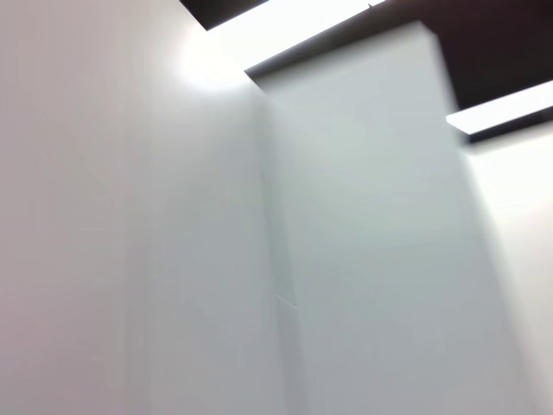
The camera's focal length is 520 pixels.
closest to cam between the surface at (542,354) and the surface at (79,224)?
The surface at (79,224)
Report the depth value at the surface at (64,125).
Roughly 0.597m
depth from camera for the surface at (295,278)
Roughly 1.019m
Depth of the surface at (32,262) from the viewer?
Roughly 0.514m
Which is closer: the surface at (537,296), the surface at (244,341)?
The surface at (244,341)
